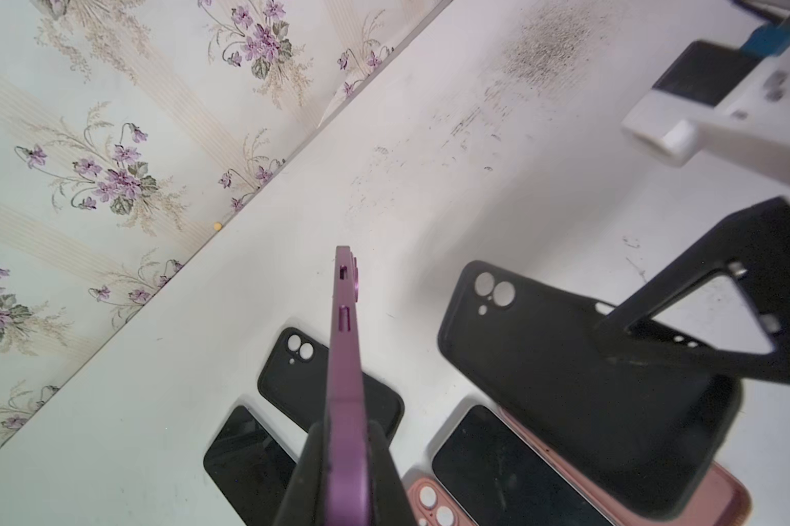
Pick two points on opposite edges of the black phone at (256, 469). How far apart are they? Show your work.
Actual span ≈ 7.6 cm
Opposite edges: (224, 494), (284, 450)
Apparent span = √((284 − 224)² + (494 − 450)²) = 74 px
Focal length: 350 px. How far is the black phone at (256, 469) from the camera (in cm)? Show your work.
Distance = focal length × actual span ÷ apparent span = 350 × 7.6 ÷ 74 = 35.9 cm
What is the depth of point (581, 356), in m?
0.185
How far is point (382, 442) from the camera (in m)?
0.084
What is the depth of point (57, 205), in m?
0.377
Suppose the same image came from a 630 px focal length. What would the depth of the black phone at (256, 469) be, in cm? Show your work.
Distance = focal length × actual span ÷ apparent span = 630 × 7.6 ÷ 74 = 64.7 cm
